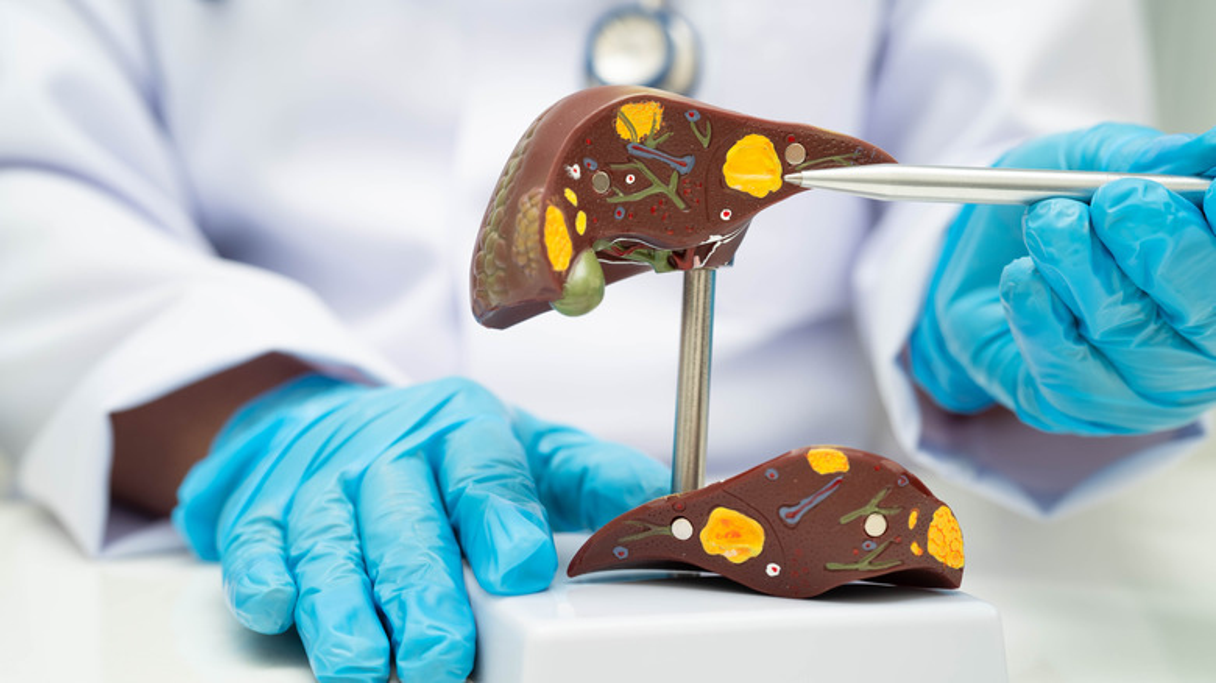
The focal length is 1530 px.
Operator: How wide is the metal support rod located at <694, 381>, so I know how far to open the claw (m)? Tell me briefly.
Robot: The breadth of the metal support rod located at <694, 381> is about 0.009 m.
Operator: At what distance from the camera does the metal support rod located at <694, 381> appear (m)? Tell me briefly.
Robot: The metal support rod located at <694, 381> appears at a camera distance of 0.434 m.
